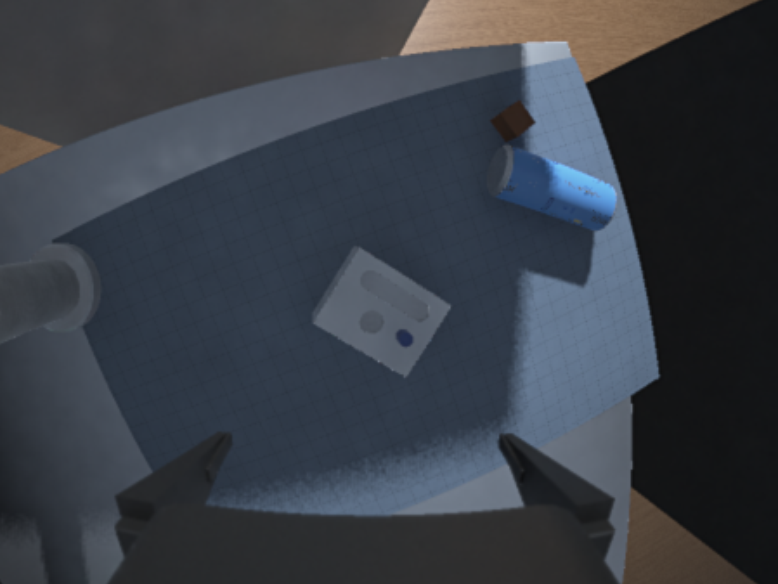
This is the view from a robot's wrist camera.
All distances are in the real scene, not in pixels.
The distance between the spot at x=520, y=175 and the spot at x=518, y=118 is 6.8 cm.
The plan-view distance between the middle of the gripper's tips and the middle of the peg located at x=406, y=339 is 6.2 cm.
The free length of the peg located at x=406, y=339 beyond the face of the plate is 1.5 cm.
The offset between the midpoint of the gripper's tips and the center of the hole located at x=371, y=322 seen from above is 3.4 cm.
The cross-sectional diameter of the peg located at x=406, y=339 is 1.3 cm.
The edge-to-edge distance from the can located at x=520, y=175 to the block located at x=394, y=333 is 11.2 cm.
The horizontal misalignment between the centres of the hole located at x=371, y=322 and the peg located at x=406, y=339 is 3.0 cm.
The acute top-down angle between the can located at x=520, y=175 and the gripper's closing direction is 14 deg.
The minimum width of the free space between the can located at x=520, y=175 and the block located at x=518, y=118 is 1.2 cm.
